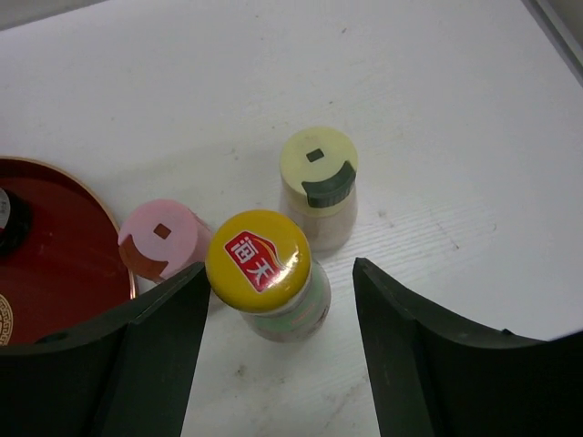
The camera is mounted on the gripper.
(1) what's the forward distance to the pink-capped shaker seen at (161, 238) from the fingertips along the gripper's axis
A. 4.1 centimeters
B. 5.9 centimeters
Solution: A
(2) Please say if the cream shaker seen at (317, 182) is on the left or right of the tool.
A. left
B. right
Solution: B
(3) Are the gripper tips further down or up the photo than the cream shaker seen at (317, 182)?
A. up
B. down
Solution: B
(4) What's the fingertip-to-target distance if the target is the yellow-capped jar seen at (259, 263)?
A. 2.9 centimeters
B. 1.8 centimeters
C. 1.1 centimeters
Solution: A
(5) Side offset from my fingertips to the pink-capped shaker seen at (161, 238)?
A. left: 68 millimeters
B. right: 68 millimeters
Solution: A
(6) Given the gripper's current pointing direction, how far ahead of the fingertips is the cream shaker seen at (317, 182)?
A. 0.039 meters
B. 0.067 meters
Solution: B
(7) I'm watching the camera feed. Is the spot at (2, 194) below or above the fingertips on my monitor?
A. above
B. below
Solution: A
